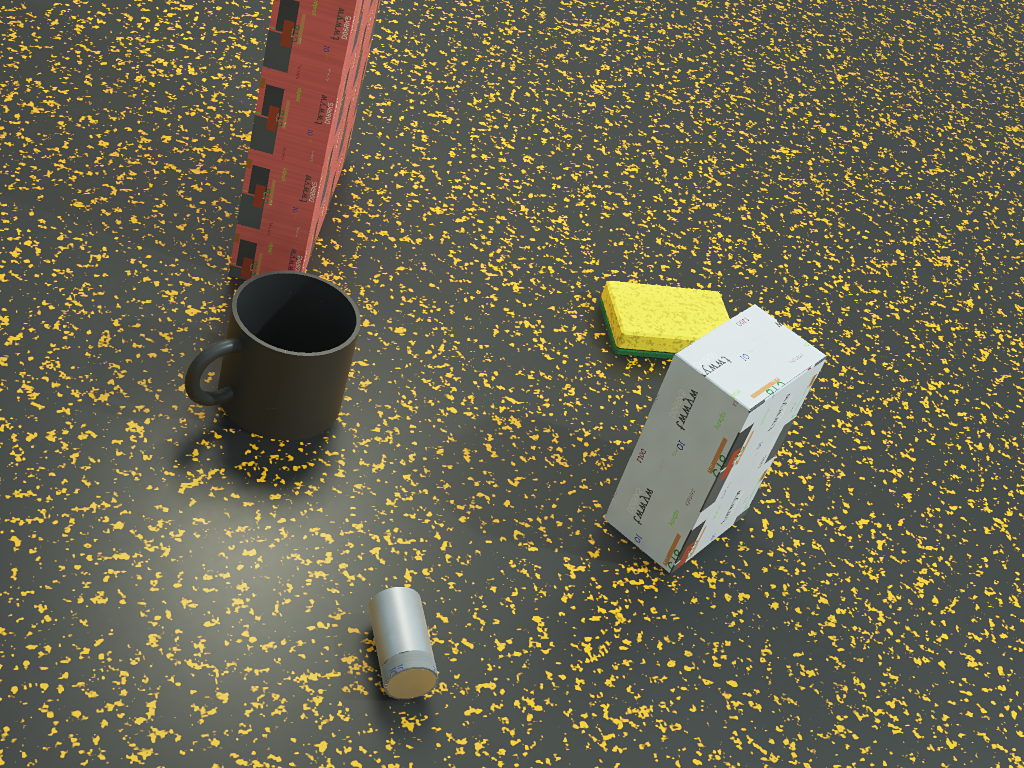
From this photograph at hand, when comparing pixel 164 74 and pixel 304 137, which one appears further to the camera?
pixel 164 74

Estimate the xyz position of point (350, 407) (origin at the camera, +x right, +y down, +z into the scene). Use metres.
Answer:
(-0.116, 0.017, 1.094)

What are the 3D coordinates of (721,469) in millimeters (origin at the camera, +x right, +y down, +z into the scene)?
(135, 55, 983)

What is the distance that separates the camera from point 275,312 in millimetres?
1082

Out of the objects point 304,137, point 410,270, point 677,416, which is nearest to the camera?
point 677,416

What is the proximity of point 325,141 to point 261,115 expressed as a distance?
48 millimetres

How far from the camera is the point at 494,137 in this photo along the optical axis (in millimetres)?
1404

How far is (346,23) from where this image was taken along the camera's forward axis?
101.6 cm

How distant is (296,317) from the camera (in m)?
1.088

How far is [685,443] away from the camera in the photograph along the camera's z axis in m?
0.996

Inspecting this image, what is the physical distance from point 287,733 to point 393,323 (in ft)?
1.265

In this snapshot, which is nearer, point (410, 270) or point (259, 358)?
point (259, 358)

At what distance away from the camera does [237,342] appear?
1011mm

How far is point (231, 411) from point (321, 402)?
2.53 inches

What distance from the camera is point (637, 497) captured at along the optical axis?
1044 millimetres

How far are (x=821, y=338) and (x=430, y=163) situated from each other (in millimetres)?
374

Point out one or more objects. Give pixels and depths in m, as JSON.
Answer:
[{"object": "box", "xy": [712, 435], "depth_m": 0.977}, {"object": "sponge", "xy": [658, 317], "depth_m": 1.224}]

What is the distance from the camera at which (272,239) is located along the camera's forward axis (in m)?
1.139
